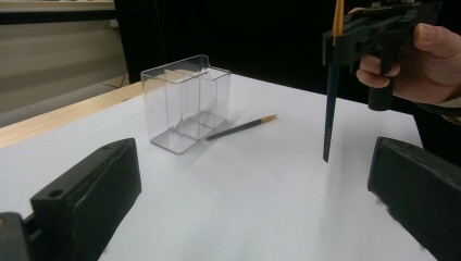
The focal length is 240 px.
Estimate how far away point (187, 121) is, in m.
0.302
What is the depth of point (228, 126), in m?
0.390
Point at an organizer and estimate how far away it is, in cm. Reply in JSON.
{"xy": [186, 85], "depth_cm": 27.4}
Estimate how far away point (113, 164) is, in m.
0.069
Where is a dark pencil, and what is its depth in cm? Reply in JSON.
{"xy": [261, 121], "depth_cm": 40.2}
